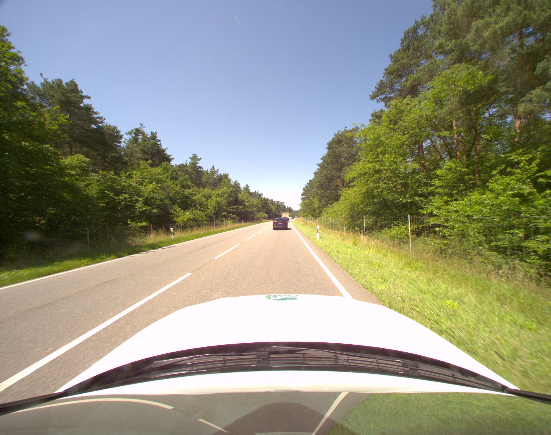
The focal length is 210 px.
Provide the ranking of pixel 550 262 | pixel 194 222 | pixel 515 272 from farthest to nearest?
pixel 194 222 → pixel 550 262 → pixel 515 272

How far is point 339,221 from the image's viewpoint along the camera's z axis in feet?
84.4

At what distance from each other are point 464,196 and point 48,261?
20881 mm

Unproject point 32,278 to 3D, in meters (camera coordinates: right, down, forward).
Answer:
(-6.77, 1.69, 5.65)

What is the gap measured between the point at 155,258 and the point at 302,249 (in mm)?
6204

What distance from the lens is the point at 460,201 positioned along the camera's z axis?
10552 millimetres

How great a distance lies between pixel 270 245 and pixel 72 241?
1346cm

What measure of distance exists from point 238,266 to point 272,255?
80.2 inches

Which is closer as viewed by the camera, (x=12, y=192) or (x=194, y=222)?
(x=12, y=192)

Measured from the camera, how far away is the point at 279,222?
928 inches

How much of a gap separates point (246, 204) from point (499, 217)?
194 feet

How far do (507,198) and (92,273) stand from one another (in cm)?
1249

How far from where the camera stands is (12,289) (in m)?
4.72

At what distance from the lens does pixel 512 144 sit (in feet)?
30.6

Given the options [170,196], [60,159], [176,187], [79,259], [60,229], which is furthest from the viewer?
[176,187]

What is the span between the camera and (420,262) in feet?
19.9

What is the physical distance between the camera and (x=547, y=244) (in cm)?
548

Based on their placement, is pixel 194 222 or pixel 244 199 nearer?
pixel 194 222

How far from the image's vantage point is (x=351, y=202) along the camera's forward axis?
20.6 metres

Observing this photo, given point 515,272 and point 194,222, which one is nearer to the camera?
point 515,272

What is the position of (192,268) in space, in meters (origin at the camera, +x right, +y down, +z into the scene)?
(-2.63, 1.56, 6.22)

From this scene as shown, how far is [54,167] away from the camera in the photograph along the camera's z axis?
37.6 ft

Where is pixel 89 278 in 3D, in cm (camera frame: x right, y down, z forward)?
(-493, 160, 534)
